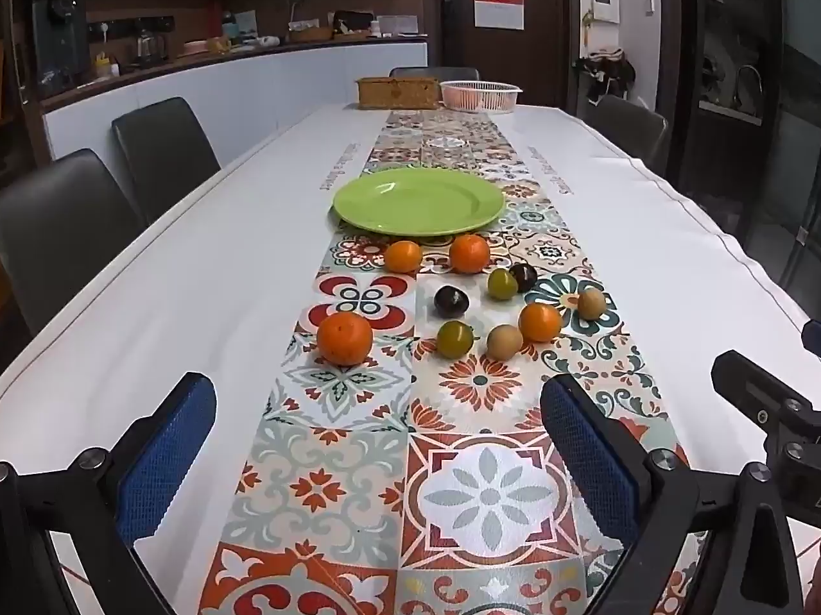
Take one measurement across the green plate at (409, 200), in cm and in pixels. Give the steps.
Actual size: about 21.6 cm
Edge pixels: (334, 199), (502, 205)
Size in the image = sqrt((502 - 334)^2 + (205 - 199)^2) = 168 px
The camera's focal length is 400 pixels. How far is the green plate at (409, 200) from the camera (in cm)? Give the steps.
Distance = focal length * actual size / size in the image = 400 * 21.6 / 168 = 51.4 cm
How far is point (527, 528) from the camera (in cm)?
16.9
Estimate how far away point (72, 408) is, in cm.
24.0
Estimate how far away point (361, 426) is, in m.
0.241
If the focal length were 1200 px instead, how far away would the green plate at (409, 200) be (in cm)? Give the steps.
Distance = focal length * actual size / size in the image = 1200 * 21.6 / 168 = 154.3 cm
